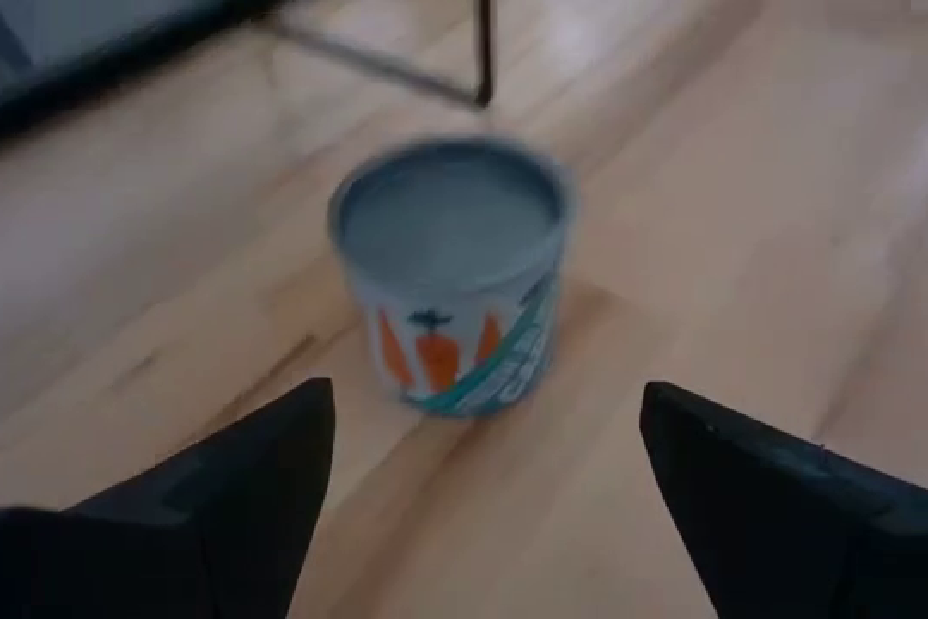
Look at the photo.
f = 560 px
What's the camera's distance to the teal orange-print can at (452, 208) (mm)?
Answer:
It's about 149 millimeters away.
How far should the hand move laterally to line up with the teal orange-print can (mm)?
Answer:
Roughly 9 millimeters left.
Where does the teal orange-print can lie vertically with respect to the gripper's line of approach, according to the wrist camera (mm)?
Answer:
Looks like 31 millimeters up.
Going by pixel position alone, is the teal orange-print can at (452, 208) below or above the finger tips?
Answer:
The teal orange-print can at (452, 208) appears above the finger tips in the camera image.
